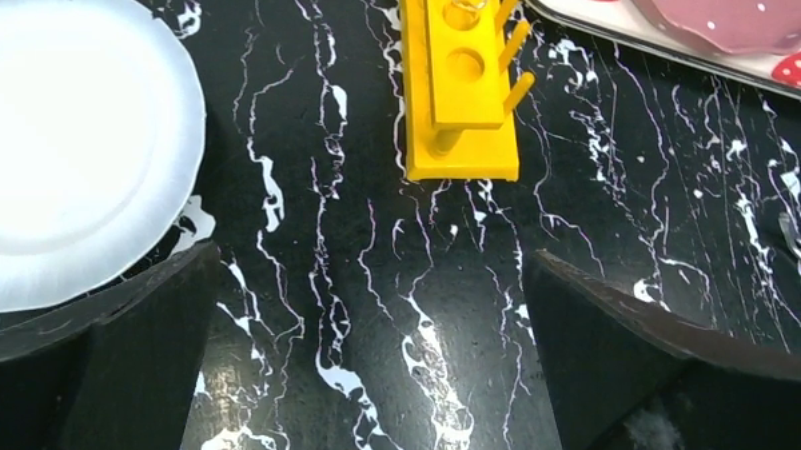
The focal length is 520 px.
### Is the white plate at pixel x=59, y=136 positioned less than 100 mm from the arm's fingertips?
no

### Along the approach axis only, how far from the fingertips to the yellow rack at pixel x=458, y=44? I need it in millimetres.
170 mm

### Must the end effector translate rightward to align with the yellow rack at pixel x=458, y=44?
yes

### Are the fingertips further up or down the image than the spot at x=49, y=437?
up

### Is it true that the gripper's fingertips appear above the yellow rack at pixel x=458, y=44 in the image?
no

